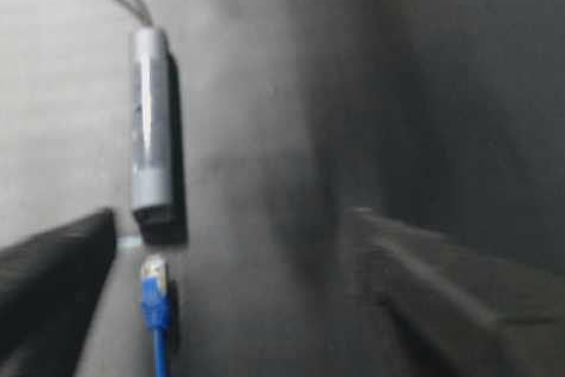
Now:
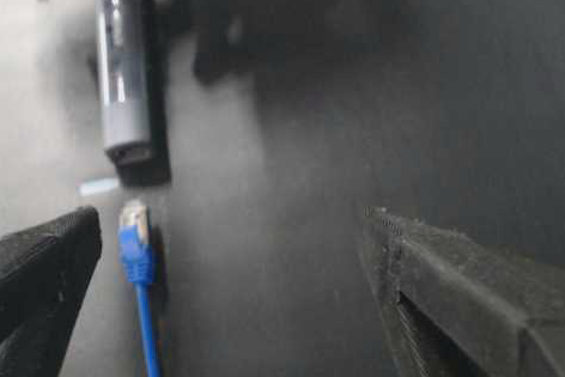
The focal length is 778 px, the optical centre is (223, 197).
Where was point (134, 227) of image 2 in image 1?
[154, 278]
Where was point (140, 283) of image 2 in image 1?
[157, 327]
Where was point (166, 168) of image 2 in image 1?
[185, 230]
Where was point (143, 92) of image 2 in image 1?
[167, 163]
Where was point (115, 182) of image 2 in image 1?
[138, 240]
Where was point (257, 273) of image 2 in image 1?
[262, 324]
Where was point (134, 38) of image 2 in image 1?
[162, 117]
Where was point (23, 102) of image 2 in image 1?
[60, 167]
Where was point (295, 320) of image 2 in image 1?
[293, 367]
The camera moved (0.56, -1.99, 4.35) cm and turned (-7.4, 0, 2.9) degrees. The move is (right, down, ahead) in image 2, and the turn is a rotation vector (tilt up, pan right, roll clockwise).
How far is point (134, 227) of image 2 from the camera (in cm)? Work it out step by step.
In image 1: (154, 278)
Lens distortion: small
Without the rotation = (154, 278) rotated by (7.4, 0, -2.9) degrees = (156, 181)
Shift in y = 181 - 227 = -46 px
Pixels from centre = 181 - 197 = -16 px
Depth = (focal length * move down - pixels from centre * move ahead) / shift = (778 * (-1.99) - (-16) * 4.35) / (-46) = (-1548.22 - (-69.6)) / (-46) = -1478.62 / (-46) = 32.1 cm
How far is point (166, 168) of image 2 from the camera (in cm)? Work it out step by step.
In image 1: (185, 230)
Lens distortion: small
Without the rotation = (185, 230) rotated by (7.4, 0, -2.9) degrees = (184, 131)
Shift in y = 131 - 168 = -37 px
Pixels from centre = 131 - 197 = -66 px
Depth = (focal length * move down - pixels from centre * move ahead) / shift = (778 * (-1.99) - (-66) * 4.35) / (-37) = (-1548.22 - (-287.1)) / (-37) = -1261.12 / (-37) = 34.1 cm
